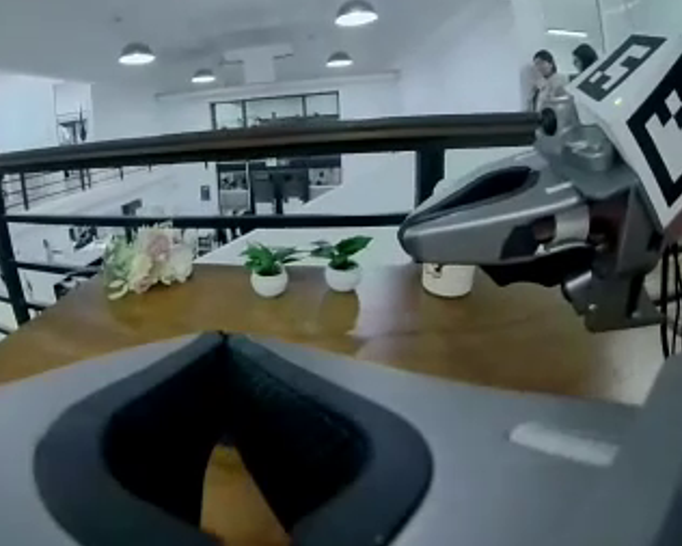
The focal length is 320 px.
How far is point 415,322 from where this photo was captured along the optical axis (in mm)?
511

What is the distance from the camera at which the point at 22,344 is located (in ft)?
1.116

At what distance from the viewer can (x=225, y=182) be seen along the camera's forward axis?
677.1cm

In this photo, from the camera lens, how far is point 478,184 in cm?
22.1

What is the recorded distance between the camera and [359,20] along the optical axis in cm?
324.8

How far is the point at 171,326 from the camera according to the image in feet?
1.497

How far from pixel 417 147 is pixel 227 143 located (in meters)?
0.424

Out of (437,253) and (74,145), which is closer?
(437,253)

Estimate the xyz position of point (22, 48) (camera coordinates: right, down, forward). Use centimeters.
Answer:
(-359.7, -252.0, 193.5)

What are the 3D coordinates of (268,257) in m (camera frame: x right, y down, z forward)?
(-0.115, -0.022, 0.531)

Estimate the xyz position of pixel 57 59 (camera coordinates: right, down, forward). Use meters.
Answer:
(-3.607, -2.726, 2.519)

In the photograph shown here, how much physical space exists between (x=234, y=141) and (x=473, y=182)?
585 millimetres

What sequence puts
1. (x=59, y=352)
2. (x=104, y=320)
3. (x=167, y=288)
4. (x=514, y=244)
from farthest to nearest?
1. (x=167, y=288)
2. (x=104, y=320)
3. (x=59, y=352)
4. (x=514, y=244)

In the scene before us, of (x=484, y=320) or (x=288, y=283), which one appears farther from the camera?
(x=288, y=283)

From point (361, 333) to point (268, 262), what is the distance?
7.17 inches

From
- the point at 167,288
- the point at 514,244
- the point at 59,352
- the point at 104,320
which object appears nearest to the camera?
the point at 514,244

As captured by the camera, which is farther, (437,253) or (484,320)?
(484,320)

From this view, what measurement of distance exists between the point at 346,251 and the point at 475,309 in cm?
22.3

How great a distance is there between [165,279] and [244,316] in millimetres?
186

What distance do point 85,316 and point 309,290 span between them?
0.389 meters

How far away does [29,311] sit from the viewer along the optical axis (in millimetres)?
923

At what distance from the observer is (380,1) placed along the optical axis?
3.825m

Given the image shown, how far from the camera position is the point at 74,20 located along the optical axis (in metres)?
2.506
